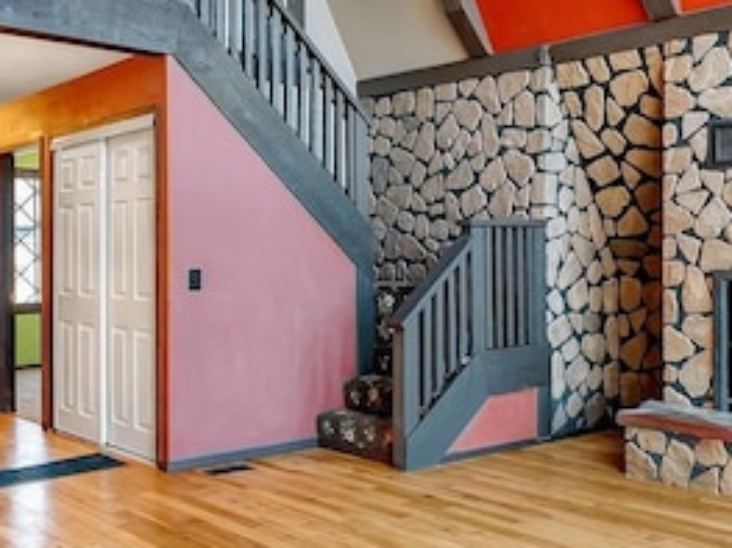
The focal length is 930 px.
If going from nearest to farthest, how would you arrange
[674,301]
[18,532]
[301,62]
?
[18,532]
[674,301]
[301,62]

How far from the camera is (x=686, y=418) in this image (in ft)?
16.3

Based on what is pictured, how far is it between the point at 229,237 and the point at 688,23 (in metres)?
2.98

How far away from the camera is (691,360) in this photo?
17.1 feet

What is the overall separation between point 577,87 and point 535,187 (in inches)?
27.5

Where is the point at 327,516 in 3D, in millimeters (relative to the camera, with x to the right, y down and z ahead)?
(-178, 1160, 4520)

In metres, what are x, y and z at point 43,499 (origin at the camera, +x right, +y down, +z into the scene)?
(-1.66, 1.17, 4.96)

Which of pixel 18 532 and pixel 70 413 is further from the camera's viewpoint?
pixel 70 413

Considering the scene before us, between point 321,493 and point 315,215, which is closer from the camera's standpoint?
point 321,493

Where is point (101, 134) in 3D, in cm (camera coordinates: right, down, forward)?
(-173, -92, 625)

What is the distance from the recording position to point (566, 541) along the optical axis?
4.07 meters

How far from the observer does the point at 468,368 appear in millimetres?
5684

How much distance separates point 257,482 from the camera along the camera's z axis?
17.1ft

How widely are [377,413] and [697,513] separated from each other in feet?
7.19

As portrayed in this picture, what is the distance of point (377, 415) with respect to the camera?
5.94 metres

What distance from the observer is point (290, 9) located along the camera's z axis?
7.11 m

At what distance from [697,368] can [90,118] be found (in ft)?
13.7

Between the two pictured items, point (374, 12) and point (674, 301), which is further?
point (374, 12)

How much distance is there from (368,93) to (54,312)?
2.91m

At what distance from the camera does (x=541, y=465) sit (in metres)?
5.50

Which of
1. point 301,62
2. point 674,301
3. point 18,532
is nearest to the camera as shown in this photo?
point 18,532

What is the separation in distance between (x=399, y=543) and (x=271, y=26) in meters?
3.59

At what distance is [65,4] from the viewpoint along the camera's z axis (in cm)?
510
